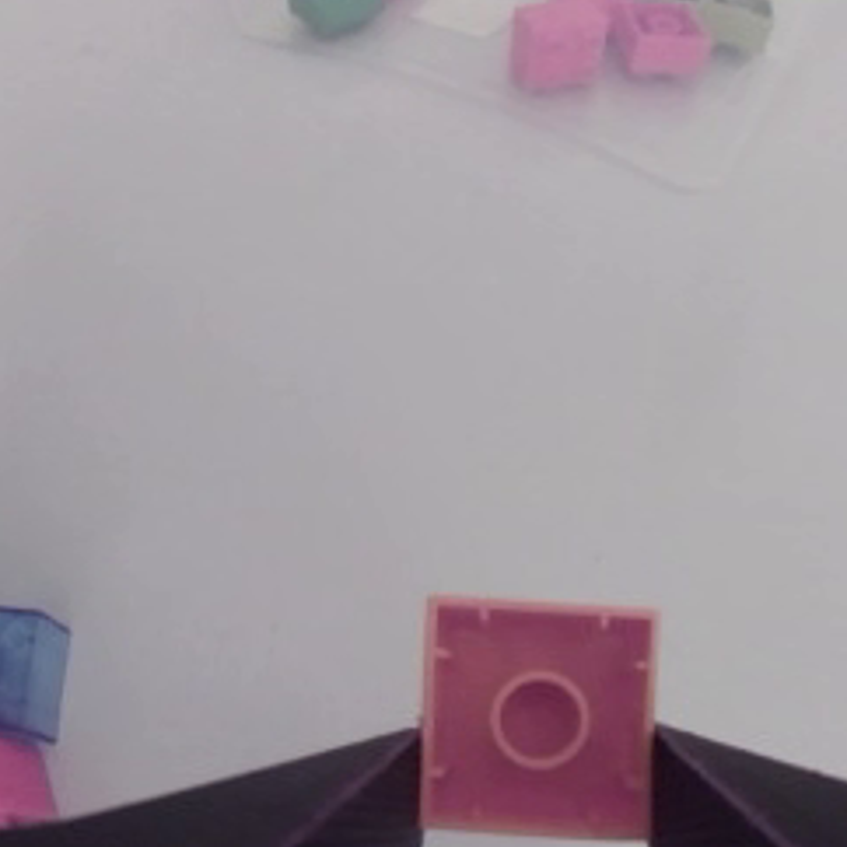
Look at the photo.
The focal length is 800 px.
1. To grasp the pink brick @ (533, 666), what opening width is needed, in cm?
Around 2.9 cm
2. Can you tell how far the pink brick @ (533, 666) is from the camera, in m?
Around 0.100 m
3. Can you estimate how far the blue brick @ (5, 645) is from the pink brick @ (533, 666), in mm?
Around 148 mm
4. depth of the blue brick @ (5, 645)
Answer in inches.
Around 6.5 in
